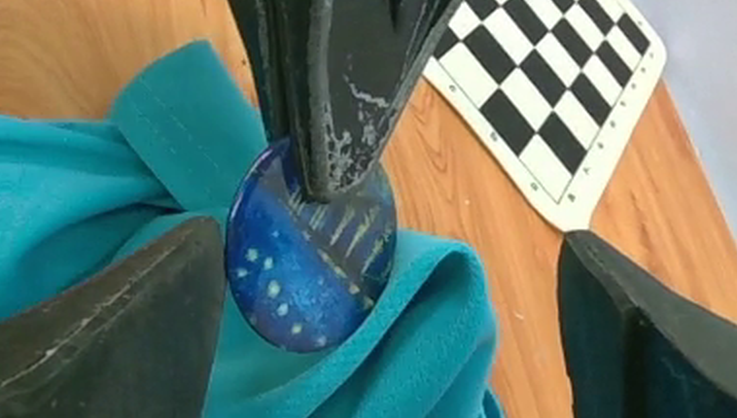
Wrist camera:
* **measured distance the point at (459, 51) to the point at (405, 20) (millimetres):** 351
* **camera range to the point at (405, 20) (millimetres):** 159
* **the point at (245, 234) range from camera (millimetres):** 154
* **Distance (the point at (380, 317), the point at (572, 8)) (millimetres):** 527
